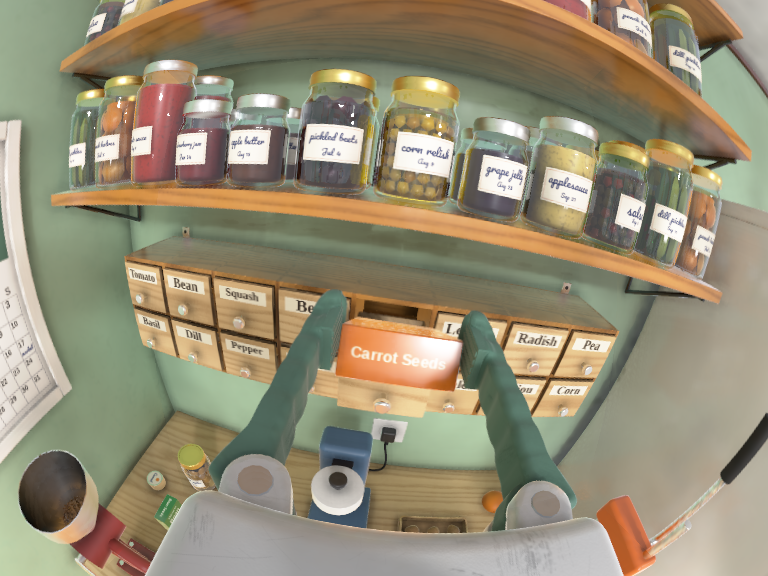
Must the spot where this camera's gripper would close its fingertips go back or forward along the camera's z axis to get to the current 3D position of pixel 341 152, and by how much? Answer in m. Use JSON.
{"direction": "forward", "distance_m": 0.077}

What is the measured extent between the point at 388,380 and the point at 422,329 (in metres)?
0.07

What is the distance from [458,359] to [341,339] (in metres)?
0.07

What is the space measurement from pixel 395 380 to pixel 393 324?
7.2 cm

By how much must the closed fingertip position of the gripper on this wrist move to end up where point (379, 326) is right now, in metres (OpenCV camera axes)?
(-0.014, 0.000, 0.005)

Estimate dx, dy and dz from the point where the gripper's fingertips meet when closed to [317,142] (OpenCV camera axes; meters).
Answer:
(-0.073, -0.158, 0.072)

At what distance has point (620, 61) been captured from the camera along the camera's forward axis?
18.0 centimetres

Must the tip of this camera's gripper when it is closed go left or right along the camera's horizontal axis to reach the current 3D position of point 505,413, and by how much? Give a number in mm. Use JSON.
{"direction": "right", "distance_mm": 35}

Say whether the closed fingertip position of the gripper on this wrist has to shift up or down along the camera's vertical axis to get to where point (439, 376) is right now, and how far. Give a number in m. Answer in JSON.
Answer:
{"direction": "down", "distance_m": 0.026}

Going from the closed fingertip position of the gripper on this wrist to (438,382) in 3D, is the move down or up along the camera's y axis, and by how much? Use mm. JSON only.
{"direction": "down", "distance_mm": 30}

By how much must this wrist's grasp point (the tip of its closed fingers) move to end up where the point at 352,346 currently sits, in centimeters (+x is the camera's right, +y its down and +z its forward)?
(-2.8, 0.9, -1.6)

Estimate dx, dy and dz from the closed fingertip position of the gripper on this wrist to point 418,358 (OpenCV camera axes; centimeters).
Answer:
(0.8, 1.6, -1.6)

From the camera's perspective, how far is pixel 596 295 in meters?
0.51

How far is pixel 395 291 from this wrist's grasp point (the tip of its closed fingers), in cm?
23.1

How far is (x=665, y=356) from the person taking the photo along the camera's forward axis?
39.9cm

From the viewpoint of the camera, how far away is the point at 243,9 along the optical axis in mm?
204

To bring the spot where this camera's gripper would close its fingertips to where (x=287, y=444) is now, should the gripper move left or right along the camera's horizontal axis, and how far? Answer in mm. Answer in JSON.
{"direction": "left", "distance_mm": 44}

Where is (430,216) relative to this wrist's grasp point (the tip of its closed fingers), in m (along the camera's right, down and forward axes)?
(0.029, -0.085, 0.075)

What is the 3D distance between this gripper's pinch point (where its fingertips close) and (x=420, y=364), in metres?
0.03

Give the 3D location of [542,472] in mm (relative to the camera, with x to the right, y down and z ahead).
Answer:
(49, 57, 70)
